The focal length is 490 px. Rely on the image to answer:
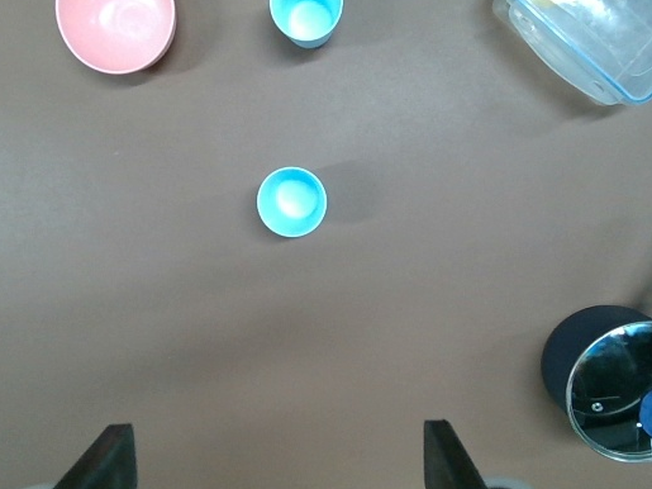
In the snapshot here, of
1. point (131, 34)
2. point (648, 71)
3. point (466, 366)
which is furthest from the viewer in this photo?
point (466, 366)

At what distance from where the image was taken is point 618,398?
594mm

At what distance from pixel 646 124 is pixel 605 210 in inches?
4.38

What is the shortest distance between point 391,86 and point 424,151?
88 mm

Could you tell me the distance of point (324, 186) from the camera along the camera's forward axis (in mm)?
619

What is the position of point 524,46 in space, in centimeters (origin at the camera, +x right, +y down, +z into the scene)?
(23.6, -23.6, 58.7)

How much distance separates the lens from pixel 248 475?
68.5cm

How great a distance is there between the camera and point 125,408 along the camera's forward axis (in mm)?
673

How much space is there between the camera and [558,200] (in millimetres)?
615

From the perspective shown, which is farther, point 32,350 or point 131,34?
point 32,350

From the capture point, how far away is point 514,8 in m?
0.524

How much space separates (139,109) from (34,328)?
0.333 meters

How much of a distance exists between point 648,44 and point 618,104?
7.2 cm

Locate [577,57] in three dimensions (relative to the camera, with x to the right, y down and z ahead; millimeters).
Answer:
(265, -197, 520)

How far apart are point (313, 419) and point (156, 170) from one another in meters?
0.393

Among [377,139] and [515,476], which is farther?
[515,476]

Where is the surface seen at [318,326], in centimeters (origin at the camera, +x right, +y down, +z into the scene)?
(-1.0, 10.8, 64.8)

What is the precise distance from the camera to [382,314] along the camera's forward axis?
0.643 m

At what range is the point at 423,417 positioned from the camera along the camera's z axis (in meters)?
0.665

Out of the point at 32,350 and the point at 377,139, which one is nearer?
the point at 377,139

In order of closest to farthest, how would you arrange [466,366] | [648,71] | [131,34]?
[648,71], [131,34], [466,366]

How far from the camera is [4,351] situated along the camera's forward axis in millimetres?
664

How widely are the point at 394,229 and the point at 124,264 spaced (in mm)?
356
